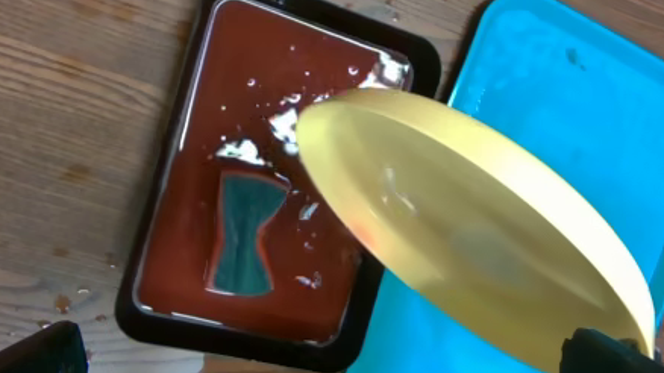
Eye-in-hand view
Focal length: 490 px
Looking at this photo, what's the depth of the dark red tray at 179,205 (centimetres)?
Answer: 37.4
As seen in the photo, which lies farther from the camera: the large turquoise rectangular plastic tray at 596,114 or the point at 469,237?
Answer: large turquoise rectangular plastic tray at 596,114
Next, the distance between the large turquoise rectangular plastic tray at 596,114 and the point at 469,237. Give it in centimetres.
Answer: 30.9
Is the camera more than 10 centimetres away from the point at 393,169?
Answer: Yes.
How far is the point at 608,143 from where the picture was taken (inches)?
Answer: 18.6
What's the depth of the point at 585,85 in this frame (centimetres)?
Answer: 45.9
